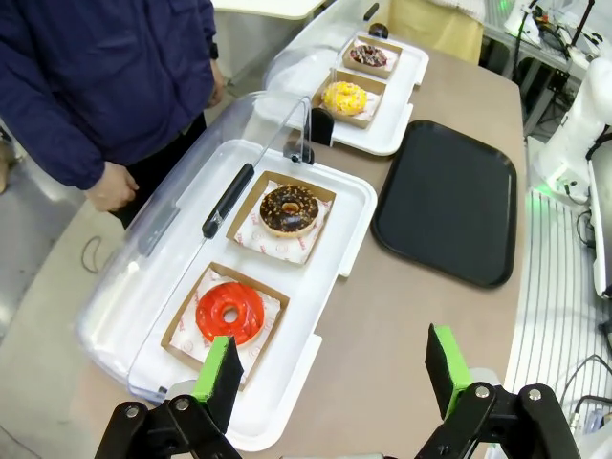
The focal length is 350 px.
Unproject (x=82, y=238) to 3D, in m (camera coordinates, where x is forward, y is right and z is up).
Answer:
(1.463, -1.099, -0.019)

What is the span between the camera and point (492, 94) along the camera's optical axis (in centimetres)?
80.2

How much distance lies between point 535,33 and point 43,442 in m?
3.006

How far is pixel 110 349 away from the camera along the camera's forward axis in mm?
442

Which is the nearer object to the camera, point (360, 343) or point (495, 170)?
point (360, 343)

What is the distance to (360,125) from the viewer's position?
675mm

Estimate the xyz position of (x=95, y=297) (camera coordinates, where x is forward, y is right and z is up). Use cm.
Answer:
(43.5, -30.7, -9.2)

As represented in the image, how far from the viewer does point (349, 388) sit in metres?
0.439

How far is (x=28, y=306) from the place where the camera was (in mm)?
1271

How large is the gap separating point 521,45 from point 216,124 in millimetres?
1588

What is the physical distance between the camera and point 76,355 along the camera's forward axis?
119.3 cm

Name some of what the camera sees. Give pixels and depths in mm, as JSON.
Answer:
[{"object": "red-glazed donut", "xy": [229, 313], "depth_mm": 465}]

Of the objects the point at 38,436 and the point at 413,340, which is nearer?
the point at 413,340

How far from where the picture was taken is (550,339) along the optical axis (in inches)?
22.82

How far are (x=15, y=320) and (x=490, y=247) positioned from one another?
6.275ft

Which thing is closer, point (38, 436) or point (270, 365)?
point (270, 365)

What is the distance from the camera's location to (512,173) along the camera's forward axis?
0.651 metres

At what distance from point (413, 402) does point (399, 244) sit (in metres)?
0.252
